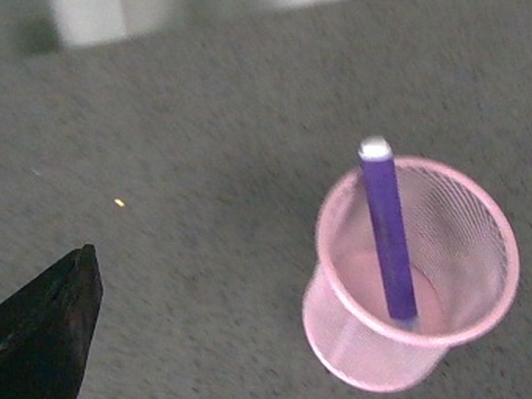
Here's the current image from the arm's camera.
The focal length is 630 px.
Operator: Should the camera swing right or left to bring the pink cup at pixel column 462, row 243 toward the centre of the view?
Robot: Right.
Operator: In the camera's view, shifting the gripper which way, left or right, would narrow the sideways gap to the pink cup at pixel column 462, row 243?
Robot: Right.
